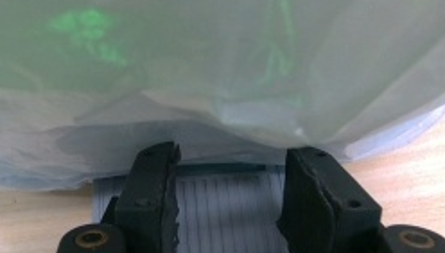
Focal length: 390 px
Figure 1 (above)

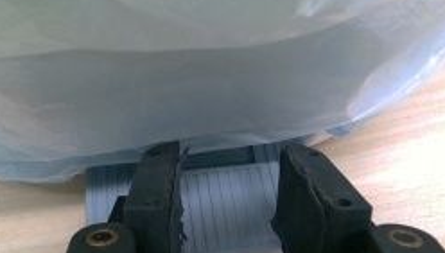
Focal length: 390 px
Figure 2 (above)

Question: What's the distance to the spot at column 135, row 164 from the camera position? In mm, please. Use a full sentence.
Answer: The spot at column 135, row 164 lies at roughly 110mm from the camera.

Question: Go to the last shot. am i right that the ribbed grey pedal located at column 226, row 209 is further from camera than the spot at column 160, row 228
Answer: yes

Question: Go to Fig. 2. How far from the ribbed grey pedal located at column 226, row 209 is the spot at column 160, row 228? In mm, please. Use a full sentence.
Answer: The real-world distance between the spot at column 160, row 228 and the ribbed grey pedal located at column 226, row 209 is approximately 33mm.

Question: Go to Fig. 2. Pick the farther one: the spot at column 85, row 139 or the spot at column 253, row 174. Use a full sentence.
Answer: Of the spot at column 85, row 139 and the spot at column 253, row 174, the more remote from the camera is the spot at column 253, row 174.

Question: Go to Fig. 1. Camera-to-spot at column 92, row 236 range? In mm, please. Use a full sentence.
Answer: From where the picture was taken, the spot at column 92, row 236 is about 66mm away.

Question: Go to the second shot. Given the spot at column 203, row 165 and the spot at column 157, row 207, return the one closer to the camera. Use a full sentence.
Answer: Out of the spot at column 203, row 165 and the spot at column 157, row 207, closest to the camera is the spot at column 157, row 207.

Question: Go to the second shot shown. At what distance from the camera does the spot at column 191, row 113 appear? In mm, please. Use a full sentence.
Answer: The distance between the camera and the spot at column 191, row 113 comes out to 83mm.

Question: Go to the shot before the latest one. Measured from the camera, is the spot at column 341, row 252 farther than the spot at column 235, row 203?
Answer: no

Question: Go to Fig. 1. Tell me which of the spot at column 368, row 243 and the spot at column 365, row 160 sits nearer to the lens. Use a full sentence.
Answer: Measured from the camera, the closer of the spot at column 368, row 243 and the spot at column 365, row 160 is the spot at column 368, row 243.

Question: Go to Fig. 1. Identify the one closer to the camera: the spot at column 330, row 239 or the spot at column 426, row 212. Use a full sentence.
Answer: Of the spot at column 330, row 239 and the spot at column 426, row 212, the camera is closer to the spot at column 330, row 239.

